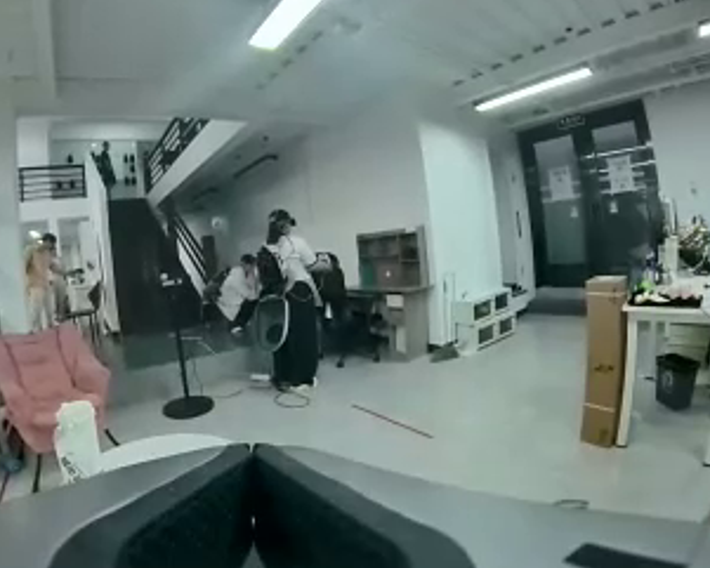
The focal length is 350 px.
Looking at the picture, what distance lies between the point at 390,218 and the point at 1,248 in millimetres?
3780

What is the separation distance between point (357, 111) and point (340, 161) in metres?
0.640

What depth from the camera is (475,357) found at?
369.8cm

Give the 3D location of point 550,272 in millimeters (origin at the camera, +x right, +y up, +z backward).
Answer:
(3027, 160, -5511)

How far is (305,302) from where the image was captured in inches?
126.10

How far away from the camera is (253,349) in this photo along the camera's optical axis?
11.382 ft

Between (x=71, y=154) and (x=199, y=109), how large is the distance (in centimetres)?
564.4

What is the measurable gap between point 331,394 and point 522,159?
15.300 feet

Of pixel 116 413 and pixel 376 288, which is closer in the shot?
pixel 116 413

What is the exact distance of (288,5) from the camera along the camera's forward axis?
1.562 metres

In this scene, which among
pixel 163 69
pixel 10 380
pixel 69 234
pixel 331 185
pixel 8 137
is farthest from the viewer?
pixel 69 234

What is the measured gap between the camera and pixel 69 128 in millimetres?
5250

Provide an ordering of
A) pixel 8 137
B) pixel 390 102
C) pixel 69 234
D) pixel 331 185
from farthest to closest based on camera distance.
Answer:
1. pixel 69 234
2. pixel 331 185
3. pixel 390 102
4. pixel 8 137

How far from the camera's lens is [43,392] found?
163.1 centimetres

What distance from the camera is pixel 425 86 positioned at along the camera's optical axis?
3.772 meters

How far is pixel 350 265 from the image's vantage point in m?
4.557

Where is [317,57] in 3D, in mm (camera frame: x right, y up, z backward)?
(-244, 2023, -2871)

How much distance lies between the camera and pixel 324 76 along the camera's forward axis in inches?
127.31

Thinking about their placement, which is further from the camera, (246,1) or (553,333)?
(553,333)

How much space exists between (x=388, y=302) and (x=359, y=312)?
1.483 ft

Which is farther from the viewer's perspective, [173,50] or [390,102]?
[390,102]

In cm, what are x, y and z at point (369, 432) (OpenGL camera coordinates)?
(12.1, -98.6, -234.9)

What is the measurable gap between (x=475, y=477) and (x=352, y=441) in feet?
2.552
